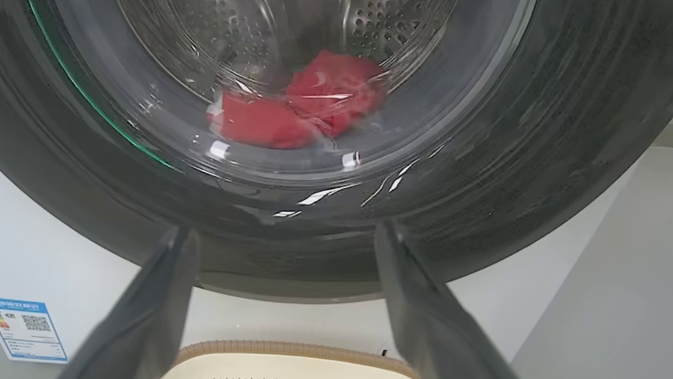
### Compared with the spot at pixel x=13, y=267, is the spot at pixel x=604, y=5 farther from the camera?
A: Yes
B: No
B

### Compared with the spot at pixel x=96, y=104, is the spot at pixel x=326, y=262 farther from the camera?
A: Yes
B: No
A

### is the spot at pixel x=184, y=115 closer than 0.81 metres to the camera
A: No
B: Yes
B

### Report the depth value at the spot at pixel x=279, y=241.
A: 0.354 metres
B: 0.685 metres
A

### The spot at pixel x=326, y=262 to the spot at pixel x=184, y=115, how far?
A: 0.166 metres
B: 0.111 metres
A

